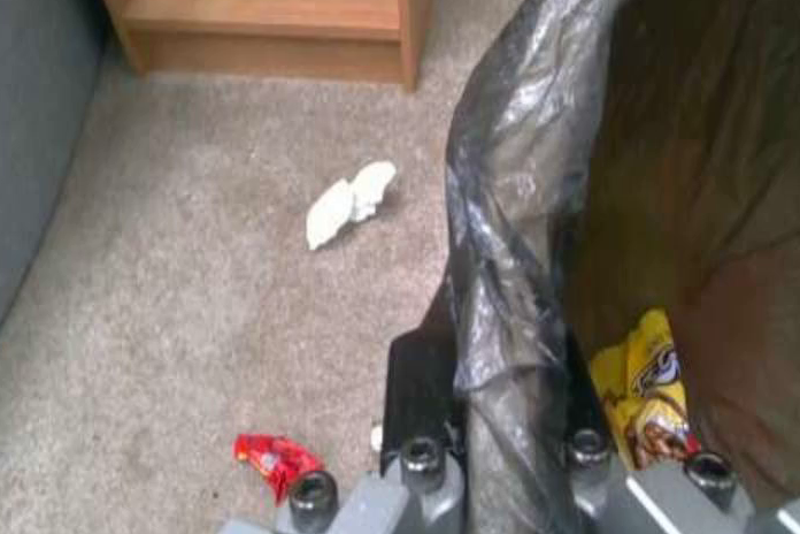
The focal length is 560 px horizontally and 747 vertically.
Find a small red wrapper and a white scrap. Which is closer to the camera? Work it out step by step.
Small red wrapper: pixel (282, 460), depth ≈ 51.1 cm
White scrap: pixel (346, 201), depth ≈ 64.3 cm
Comparison: 51.1 < 64.3
Closer to the camera: small red wrapper
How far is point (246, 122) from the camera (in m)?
0.755
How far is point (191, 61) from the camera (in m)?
0.803
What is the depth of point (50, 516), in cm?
49.9
